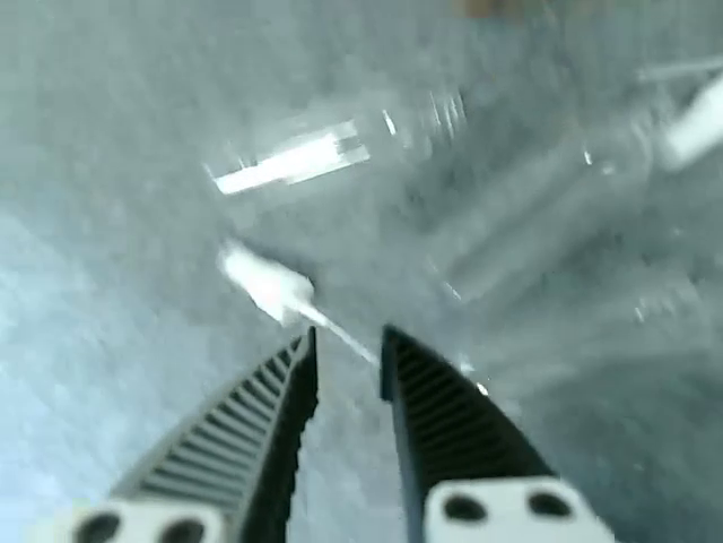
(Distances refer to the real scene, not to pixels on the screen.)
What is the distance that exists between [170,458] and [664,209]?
7.97 inches

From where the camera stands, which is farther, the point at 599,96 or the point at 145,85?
the point at 145,85

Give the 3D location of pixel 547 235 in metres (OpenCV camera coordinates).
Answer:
(0.079, -0.016, 0.213)

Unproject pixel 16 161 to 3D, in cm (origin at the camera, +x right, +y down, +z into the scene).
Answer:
(-20.1, -6.6, 29.9)

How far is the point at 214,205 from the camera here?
10.11 inches

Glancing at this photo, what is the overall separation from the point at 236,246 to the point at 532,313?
14.0cm

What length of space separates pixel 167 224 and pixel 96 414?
0.11m

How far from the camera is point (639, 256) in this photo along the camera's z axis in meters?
0.21

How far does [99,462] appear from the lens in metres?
0.27

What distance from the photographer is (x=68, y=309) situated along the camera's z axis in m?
0.28

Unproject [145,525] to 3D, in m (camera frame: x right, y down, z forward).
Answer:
(-0.029, 0.034, 0.070)

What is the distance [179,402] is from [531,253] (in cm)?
18.2

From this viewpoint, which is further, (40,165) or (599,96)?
(40,165)

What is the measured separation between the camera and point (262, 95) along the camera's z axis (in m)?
0.26

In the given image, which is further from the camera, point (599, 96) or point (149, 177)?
point (149, 177)

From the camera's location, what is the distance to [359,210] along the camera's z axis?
0.24m

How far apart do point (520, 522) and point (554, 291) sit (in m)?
0.16

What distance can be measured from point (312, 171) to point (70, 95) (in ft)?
0.53

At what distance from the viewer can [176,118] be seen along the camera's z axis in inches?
10.76

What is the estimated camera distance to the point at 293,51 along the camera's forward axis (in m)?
0.26

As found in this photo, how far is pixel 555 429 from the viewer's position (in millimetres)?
213
